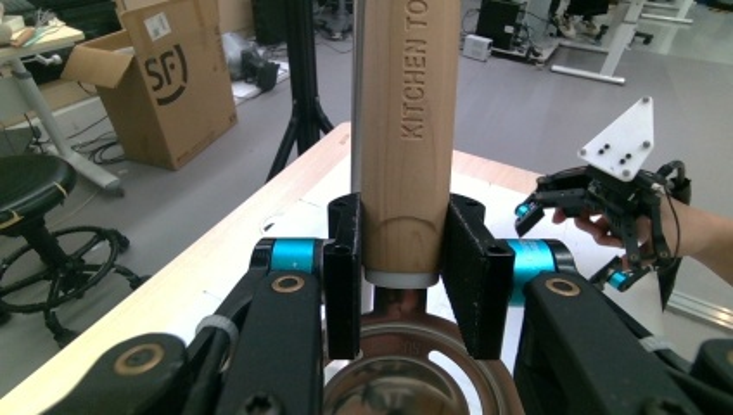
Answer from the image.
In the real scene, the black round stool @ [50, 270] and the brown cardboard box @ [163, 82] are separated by 32.4 inches, point to point.
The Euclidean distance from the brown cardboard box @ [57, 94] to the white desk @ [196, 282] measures 88.6 inches.
